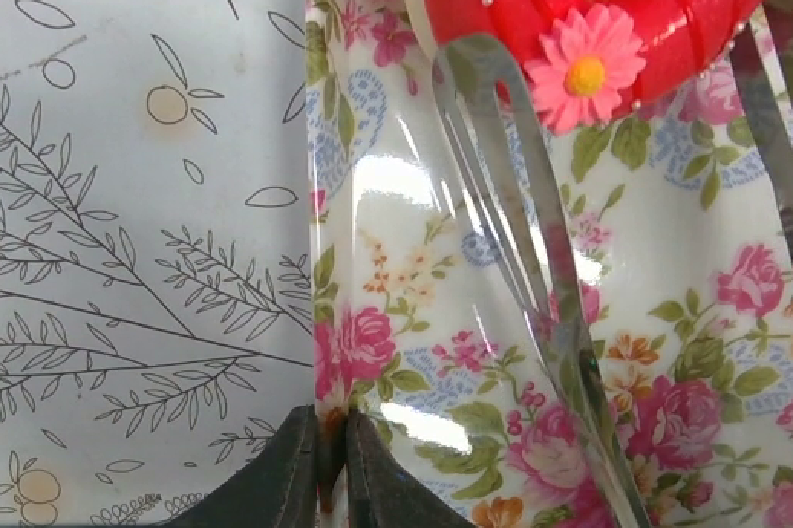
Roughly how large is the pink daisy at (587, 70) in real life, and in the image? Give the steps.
Real size ≈ 2.0 cm
Endpoints: (570, 11), (602, 122)
Size in pixels = √((602 - 570)² + (122 - 11)²) = 116 px
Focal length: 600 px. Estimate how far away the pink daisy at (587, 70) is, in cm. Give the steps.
Distance from the camera = focal length · real size / size in pixels = 600 · 2.0 / 116 = 10.3 cm
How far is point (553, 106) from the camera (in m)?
0.110
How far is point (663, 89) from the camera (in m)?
0.112
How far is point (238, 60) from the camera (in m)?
0.125
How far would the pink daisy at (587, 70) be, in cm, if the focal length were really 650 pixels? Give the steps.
Distance from the camera = focal length · real size / size in pixels = 650 · 2.0 / 116 = 11.2 cm
